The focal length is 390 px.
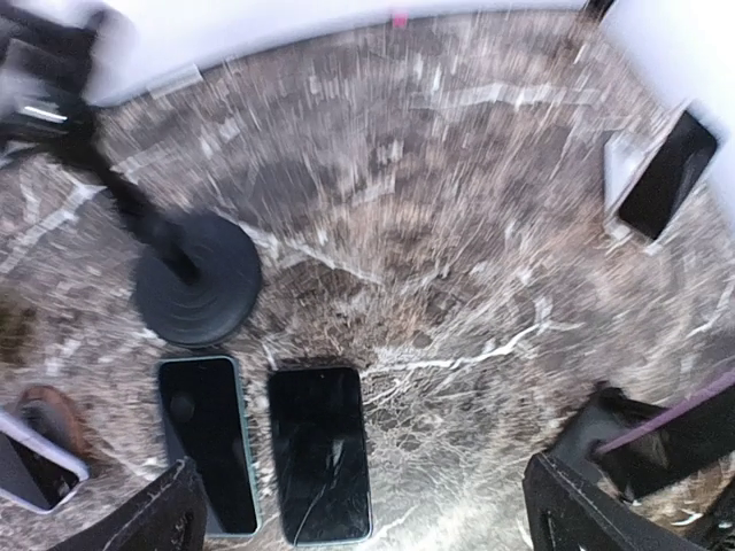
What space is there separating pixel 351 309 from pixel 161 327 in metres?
0.154

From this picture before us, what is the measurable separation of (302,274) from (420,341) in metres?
0.110

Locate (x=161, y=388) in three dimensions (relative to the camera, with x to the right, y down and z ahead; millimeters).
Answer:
(-155, 88, 276)

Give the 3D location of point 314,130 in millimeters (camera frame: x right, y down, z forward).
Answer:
(-41, -138, 352)

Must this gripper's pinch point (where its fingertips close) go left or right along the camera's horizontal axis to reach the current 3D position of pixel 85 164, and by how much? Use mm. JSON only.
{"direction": "left", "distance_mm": 106}

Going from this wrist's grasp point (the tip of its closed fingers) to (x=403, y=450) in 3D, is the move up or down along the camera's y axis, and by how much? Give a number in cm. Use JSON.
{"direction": "down", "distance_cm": 8.4}

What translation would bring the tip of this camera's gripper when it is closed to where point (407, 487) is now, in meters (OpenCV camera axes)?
(0.037, 0.115, 0.191)

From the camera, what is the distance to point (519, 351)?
0.319m

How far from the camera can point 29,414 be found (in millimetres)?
249

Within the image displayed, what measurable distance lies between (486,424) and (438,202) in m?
0.198

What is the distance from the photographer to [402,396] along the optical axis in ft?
0.988

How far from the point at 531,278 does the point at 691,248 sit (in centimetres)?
26.8

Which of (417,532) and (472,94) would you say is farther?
(472,94)

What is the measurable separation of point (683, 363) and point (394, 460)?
0.347 metres

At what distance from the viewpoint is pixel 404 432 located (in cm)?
29.4

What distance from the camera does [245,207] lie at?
1.074 feet

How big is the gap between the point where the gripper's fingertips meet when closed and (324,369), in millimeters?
208

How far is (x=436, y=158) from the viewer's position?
14.04 inches

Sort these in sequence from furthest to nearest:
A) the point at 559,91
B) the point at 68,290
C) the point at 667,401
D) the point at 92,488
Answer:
the point at 559,91 → the point at 667,401 → the point at 68,290 → the point at 92,488

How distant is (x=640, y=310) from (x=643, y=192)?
4.89 inches

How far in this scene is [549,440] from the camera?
0.301 metres

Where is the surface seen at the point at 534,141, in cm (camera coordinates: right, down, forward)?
(18.9, -14.4, 37.6)

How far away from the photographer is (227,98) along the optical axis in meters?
0.354

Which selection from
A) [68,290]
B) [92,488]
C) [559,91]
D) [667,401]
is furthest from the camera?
[559,91]

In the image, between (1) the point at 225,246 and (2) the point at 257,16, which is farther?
(2) the point at 257,16

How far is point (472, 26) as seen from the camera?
41.4cm

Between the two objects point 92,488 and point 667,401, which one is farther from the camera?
point 667,401
